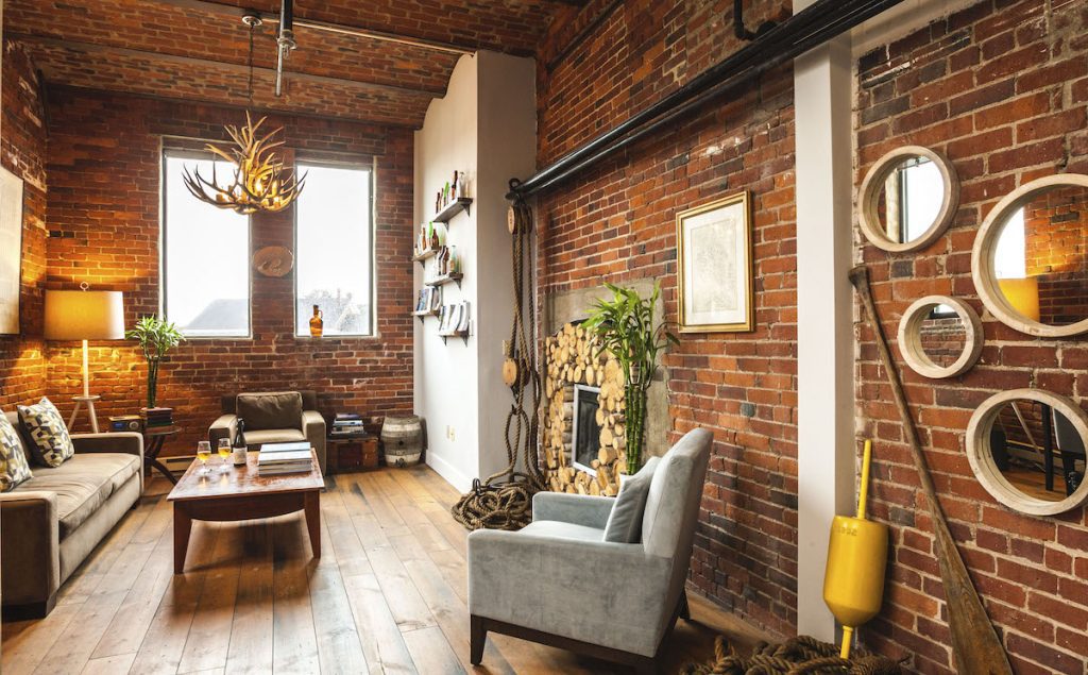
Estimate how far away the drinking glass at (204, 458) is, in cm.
440.6
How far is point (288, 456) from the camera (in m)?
4.18
